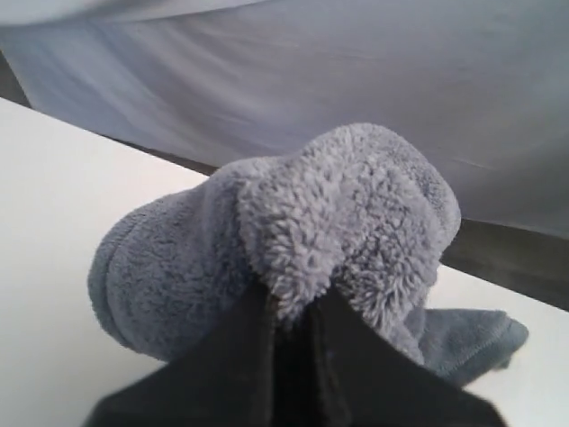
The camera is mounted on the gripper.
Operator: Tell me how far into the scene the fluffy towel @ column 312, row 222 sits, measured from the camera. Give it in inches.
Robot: 3.9 inches.
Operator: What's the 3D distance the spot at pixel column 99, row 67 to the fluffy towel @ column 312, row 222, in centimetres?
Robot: 134.6 centimetres.
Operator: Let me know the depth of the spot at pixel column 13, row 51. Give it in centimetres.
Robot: 136.6 centimetres.
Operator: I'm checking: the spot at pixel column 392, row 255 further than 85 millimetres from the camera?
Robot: Yes.
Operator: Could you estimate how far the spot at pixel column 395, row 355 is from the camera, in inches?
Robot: 2.9 inches.
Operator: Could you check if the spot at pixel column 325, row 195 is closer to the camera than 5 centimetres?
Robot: No.
